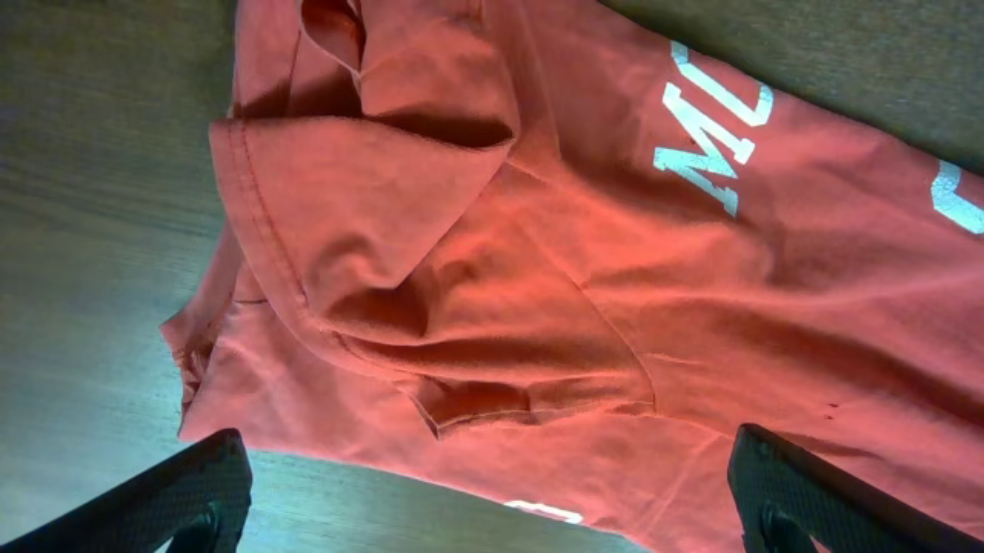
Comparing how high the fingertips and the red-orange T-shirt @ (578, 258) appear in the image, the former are lower.
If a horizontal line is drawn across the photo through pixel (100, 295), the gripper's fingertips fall below it.
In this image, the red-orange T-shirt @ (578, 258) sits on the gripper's right.
